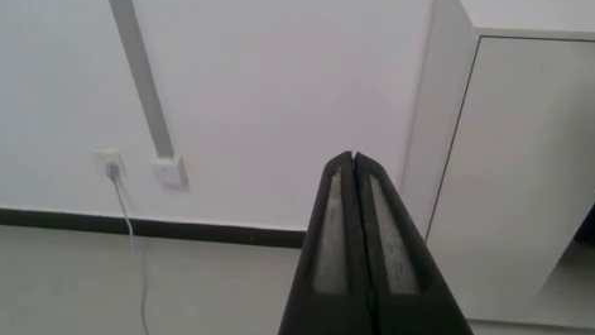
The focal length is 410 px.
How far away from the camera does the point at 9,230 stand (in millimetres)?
1089

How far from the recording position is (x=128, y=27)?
704 mm

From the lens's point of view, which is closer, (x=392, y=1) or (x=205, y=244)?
(x=392, y=1)

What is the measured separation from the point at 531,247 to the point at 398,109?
12.78 inches

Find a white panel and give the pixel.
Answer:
[537, 180]

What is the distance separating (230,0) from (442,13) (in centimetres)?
33.0

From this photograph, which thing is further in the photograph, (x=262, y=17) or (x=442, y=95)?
(x=262, y=17)

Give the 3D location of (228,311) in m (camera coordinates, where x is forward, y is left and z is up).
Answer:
(0.916, 0.156, -0.323)

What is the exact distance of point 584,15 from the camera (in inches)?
16.28

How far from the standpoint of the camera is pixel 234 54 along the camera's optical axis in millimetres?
729

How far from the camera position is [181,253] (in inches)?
40.26

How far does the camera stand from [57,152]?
3.041ft

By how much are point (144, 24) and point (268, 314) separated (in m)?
0.630

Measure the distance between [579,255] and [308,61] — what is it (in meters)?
0.709

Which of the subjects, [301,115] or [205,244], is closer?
[301,115]

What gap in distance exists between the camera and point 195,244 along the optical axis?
3.405 ft

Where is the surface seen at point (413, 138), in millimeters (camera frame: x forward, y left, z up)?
(740, -212, 53)

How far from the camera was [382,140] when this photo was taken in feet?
2.642
